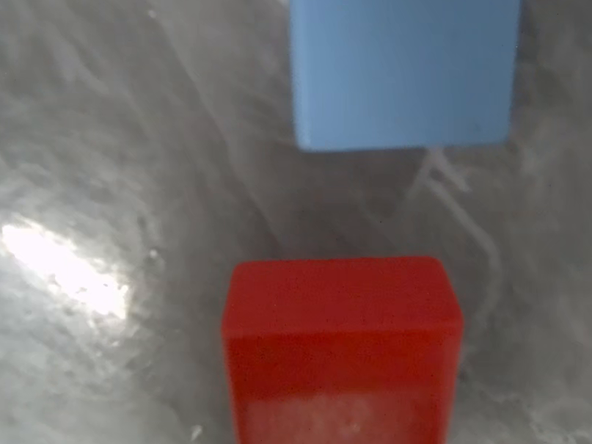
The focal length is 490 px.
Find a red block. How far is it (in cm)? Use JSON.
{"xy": [340, 333], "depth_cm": 6.2}
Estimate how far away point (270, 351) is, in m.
0.063
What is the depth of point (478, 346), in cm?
9.8
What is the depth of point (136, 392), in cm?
9.0
